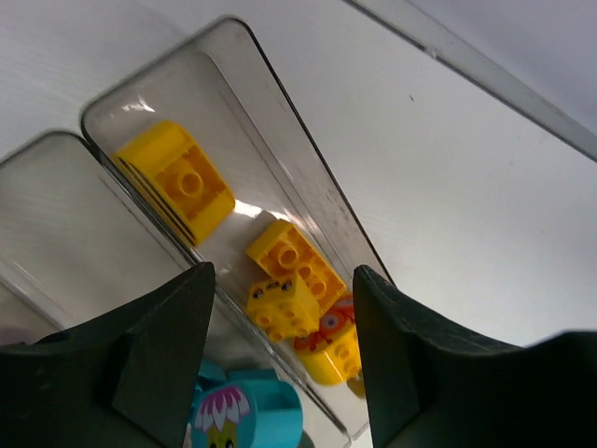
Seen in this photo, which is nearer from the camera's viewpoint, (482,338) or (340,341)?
(482,338)

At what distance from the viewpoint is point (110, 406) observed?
68 millimetres

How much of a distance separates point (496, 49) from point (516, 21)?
0.108 ft

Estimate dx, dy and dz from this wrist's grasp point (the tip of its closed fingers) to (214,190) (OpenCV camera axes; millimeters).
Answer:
(-36, -37, 39)

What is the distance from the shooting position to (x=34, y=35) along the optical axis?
0.528 feet

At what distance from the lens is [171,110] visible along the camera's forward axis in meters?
0.193

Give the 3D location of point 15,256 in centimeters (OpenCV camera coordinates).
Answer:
(-13.7, 1.3, 17.6)

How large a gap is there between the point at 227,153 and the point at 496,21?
21.3 centimetres

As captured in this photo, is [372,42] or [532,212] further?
[532,212]

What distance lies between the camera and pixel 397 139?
26.4cm

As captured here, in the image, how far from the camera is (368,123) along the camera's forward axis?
0.250 m

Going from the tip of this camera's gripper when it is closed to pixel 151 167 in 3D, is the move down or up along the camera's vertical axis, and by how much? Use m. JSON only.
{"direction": "up", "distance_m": 0.046}

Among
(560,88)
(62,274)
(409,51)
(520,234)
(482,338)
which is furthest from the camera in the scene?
(520,234)

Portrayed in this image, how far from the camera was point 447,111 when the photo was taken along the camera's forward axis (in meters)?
0.279

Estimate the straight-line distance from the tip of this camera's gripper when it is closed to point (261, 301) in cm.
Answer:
6.1

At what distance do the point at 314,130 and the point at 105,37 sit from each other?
4.84 inches

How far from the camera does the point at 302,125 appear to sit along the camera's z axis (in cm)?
22.9

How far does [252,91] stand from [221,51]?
0.026 metres

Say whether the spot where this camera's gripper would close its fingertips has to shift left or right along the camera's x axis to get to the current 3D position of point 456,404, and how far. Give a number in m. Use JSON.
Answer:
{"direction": "right", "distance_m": 0.031}

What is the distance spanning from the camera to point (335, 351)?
0.753 ft

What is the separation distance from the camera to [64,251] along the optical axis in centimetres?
18.5

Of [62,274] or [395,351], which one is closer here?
[395,351]

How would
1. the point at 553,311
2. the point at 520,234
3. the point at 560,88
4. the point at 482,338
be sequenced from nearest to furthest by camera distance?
the point at 482,338 → the point at 560,88 → the point at 520,234 → the point at 553,311

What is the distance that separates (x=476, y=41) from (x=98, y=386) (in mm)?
322

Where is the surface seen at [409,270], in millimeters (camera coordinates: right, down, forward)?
(95, 33, 299)

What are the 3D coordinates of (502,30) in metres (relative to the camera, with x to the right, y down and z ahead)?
(0.151, -0.145, 0.262)

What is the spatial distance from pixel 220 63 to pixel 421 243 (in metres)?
0.203
